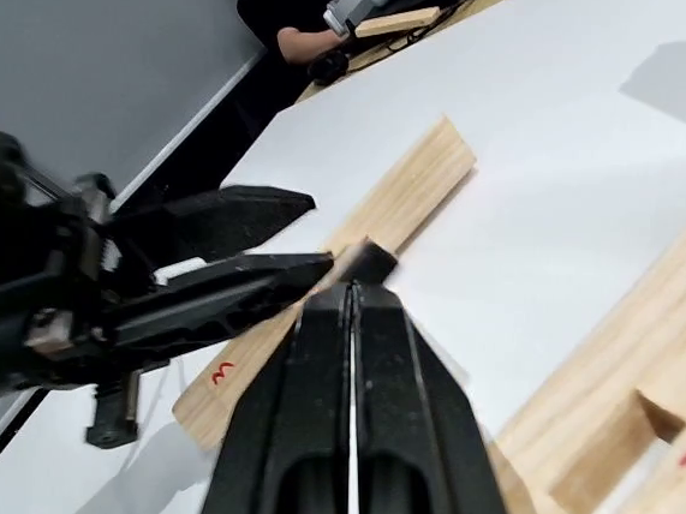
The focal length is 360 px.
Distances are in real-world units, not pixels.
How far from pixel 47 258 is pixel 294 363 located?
104 mm

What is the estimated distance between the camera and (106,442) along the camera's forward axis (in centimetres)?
12.1

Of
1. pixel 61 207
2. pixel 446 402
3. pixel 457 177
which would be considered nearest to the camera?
pixel 446 402

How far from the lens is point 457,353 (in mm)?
165

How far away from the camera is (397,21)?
0.533 metres

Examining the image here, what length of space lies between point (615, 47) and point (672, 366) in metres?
0.224

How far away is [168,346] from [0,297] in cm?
5.0

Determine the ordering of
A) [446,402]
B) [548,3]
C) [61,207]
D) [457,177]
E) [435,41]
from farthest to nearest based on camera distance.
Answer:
[435,41], [548,3], [457,177], [61,207], [446,402]

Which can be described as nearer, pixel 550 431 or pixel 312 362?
pixel 312 362

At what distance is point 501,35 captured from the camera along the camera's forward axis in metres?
0.336

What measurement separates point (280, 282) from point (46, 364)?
7.6 centimetres

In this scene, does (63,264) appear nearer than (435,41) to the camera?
Yes

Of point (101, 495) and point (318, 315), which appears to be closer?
point (318, 315)

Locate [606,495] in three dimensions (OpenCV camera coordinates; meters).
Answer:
(0.079, 0.072, 0.105)

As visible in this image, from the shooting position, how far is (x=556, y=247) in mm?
168

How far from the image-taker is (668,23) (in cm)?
21.4

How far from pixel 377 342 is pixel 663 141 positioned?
0.616 ft

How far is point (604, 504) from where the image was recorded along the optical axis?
10.5cm

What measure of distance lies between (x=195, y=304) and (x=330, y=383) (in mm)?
69

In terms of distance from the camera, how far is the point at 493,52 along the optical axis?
1.070 ft

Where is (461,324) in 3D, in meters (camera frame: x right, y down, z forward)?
(0.057, 0.033, 0.173)

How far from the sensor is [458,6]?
1.561 ft

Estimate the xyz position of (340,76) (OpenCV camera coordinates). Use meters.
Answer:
(-0.004, -0.311, 0.638)
